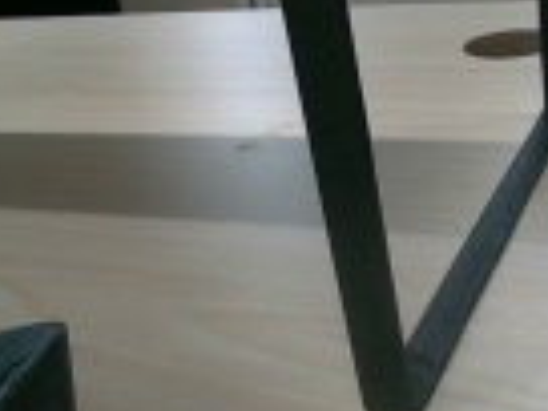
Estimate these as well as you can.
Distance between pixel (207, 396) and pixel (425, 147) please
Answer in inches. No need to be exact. From pixel (207, 396) to pixel (425, 147) it is 8 inches.
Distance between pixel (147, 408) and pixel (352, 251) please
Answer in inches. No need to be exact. From pixel (147, 408) to pixel (352, 251) it is 4 inches.
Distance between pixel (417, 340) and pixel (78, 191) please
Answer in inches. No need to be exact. From pixel (417, 340) to pixel (78, 191) it is 10 inches.
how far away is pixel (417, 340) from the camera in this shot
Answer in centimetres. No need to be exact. Looking through the camera, pixel (417, 340) is about 30 centimetres away.
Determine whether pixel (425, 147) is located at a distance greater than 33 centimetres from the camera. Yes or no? Yes.
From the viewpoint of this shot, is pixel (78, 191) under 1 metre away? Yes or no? Yes.
